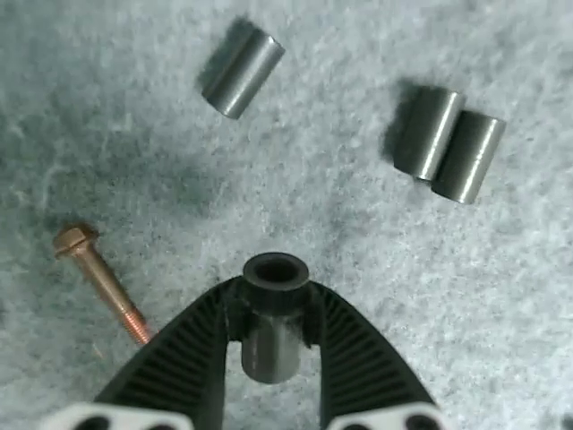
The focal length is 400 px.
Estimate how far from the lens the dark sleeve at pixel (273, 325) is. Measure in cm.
10.8
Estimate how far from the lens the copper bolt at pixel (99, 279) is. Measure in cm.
19.2
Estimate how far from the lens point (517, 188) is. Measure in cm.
17.1
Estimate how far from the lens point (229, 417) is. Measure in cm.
21.7
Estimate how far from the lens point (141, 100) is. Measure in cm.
17.3
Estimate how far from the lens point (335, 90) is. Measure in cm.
16.7
